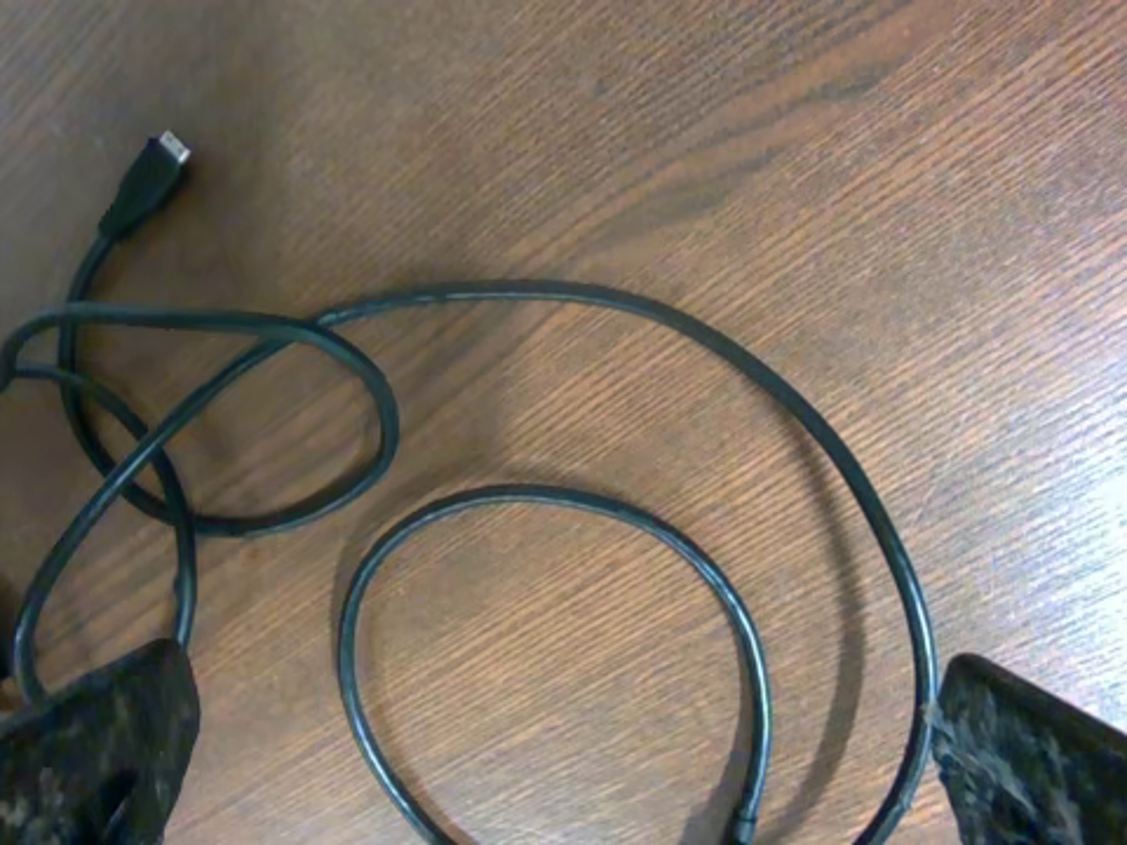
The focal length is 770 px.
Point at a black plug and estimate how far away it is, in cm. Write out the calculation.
Pixel: (151, 177)
Edge pixels: (110, 238), (178, 141)
Size in pixels = √((178 − 110)² + (238 − 141)²) = 118 px
Physical size ≈ 4.2 cm
Depth = focal length × physical size / size in pixels = 770 × 4.2 / 118 = 27.4 cm
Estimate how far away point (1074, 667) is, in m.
0.209
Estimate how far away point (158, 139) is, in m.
0.257
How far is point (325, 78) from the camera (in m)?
0.248
